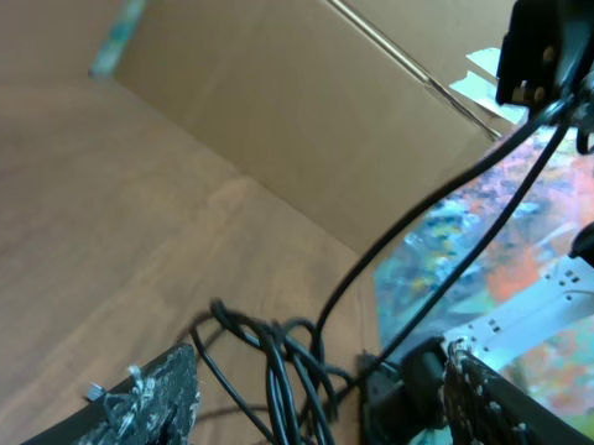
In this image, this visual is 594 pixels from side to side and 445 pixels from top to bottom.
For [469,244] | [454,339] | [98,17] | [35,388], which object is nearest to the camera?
[35,388]

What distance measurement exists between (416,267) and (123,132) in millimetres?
785

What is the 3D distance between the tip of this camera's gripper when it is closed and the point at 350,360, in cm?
61.8

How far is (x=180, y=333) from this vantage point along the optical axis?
50.4cm

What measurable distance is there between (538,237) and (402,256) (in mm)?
361

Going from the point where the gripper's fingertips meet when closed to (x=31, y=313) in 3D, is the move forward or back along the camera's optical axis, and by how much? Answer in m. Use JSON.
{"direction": "forward", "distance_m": 0.318}

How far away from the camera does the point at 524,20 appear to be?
0.717 feet

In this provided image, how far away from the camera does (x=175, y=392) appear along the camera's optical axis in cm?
8.3

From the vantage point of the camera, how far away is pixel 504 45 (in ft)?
0.776

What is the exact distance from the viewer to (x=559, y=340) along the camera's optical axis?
1.132 meters

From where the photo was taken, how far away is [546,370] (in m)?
1.182

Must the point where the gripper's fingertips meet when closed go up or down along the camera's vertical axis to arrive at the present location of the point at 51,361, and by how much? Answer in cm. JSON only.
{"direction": "down", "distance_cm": 9.6}

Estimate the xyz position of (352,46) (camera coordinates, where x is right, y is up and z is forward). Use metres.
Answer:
(0.124, 0.392, 0.887)

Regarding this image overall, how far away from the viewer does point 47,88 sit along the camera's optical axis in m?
0.766

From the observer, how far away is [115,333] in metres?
0.451

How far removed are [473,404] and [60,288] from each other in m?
0.477

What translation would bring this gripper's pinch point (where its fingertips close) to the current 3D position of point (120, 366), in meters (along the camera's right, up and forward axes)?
(-0.186, -0.114, 0.329)

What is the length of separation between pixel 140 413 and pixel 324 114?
36.74 inches

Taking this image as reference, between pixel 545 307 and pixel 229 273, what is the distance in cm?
45.0

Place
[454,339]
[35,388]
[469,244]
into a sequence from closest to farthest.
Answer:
[35,388]
[454,339]
[469,244]

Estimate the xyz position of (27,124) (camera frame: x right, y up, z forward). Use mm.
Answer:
(-413, 152, 647)

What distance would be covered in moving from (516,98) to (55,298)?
1.537ft

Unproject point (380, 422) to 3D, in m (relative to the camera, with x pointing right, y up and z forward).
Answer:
(0.110, -0.262, 0.518)

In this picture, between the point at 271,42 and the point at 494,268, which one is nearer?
the point at 271,42

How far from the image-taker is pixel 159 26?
36.64 inches

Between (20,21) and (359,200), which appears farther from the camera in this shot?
(359,200)
